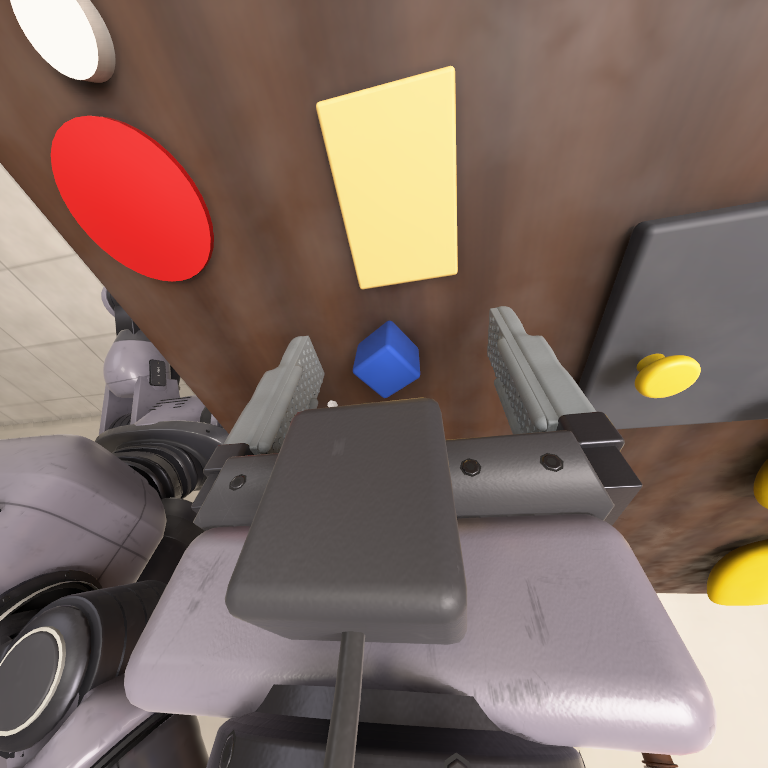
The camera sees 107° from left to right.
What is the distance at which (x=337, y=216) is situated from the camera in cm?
15.3

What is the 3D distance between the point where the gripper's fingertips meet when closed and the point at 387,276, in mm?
45

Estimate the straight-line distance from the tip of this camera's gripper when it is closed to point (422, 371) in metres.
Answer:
0.07

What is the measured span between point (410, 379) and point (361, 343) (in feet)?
0.15

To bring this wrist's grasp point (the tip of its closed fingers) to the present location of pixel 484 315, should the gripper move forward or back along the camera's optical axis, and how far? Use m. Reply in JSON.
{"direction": "forward", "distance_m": 0.031}

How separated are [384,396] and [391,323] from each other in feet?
0.16

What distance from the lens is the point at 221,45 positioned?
11.5 centimetres

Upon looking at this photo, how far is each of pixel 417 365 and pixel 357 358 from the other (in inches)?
1.58

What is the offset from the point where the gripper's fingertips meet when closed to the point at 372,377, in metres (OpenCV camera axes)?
(-0.016, 0.018, 0.027)

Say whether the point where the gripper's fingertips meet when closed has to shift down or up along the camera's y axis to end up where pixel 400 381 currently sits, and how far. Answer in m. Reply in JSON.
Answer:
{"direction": "down", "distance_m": 0.020}

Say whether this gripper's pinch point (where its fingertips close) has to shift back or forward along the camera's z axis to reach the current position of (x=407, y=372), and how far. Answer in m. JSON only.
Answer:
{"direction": "forward", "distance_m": 0.022}

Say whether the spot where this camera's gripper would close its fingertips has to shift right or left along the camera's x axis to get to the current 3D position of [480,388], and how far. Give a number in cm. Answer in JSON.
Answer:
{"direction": "right", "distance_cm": 7.0}

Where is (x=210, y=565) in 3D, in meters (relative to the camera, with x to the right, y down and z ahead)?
(-0.037, 0.039, 0.060)

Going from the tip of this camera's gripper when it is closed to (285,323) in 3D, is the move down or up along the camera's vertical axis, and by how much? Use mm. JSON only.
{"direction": "up", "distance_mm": 21}

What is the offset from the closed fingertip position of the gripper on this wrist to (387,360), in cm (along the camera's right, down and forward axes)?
(-0.6, 0.8, 1.7)

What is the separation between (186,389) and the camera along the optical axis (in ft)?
4.92

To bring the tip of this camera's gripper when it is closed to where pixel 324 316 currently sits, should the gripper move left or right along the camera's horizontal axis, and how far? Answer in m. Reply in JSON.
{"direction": "left", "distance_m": 0.049}

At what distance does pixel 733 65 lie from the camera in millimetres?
112

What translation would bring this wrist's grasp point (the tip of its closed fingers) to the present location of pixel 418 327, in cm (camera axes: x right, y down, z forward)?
(1.6, -1.7, 3.9)

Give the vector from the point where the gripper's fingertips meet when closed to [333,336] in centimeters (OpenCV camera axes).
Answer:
(-4.5, -1.2, 4.7)
